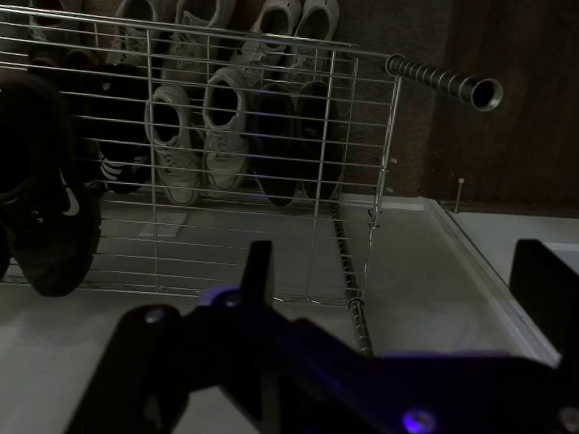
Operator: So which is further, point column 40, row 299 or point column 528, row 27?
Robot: Point column 528, row 27.
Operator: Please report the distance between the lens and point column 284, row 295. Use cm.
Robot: ~80.3cm.
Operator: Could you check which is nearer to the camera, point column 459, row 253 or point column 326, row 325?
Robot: Point column 326, row 325.
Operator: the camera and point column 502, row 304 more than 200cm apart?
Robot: No.
